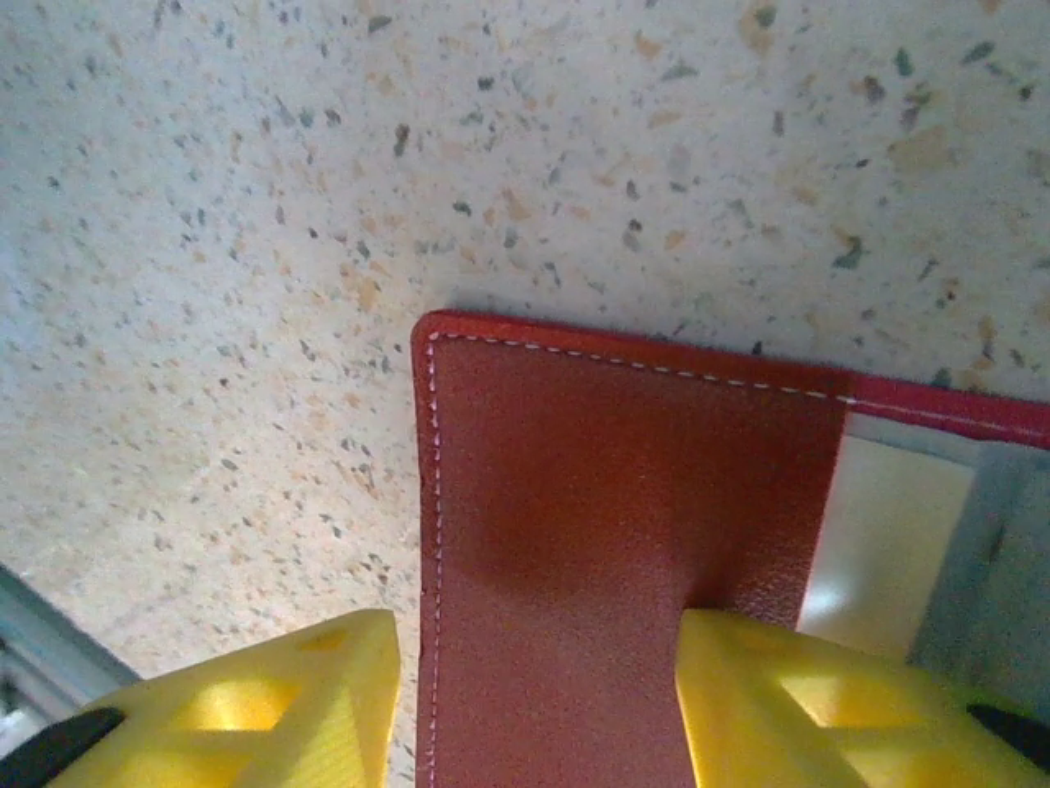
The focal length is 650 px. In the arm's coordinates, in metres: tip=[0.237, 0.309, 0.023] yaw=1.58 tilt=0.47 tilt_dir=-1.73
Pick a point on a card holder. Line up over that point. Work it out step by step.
Card holder: at (607, 526)
Going straight down, the gripper lands at: (563, 601)
Error right in the image ≈ 0.007 m
Error up in the image ≈ 0.016 m
Image right, in the arm's axes = (cos(yaw), sin(yaw)) = (cos(1.58), sin(1.58)) = (-0.009, 1.000)
Image up, in the arm's axes = (-sin(yaw), cos(yaw)) = (-1.000, -0.009)
Move = error right × image right + error up × image up = 0.007 × (-0.009, 1.000) + 0.016 × (-1.000, -0.009) = (-0.016, 0.007) m
Target = tip + move = (0.237, 0.309) + (-0.016, 0.007) = (0.221, 0.316) m
Distance to move = √((-0.016)² + 0.007²) = 0.017 m
Already lined up (within 0.02 m)? 0.017 < 0.02, so yes
